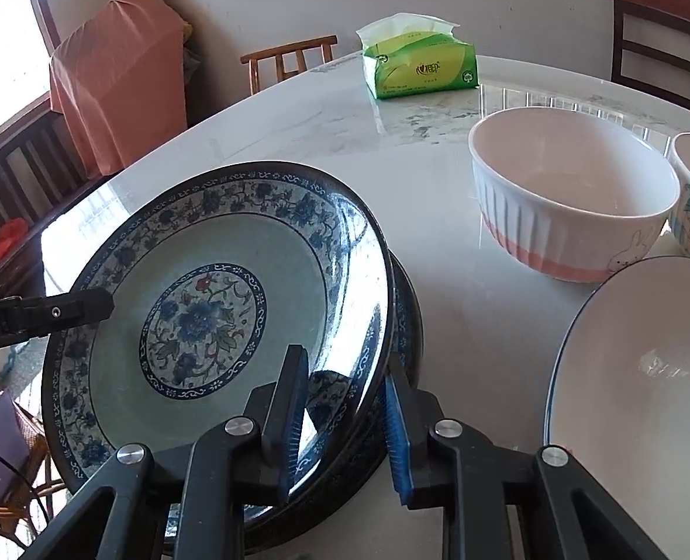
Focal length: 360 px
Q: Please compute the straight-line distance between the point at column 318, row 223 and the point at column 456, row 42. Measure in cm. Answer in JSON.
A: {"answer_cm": 34.5}
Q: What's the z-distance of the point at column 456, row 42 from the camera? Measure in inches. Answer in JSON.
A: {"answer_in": 13.6}
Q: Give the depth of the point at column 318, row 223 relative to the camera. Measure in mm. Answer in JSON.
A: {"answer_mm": 164}
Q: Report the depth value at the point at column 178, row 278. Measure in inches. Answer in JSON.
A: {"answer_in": 7.3}
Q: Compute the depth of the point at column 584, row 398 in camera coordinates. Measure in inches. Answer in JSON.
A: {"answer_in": 4.4}
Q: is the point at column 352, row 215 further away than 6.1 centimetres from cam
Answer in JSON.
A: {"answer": true}
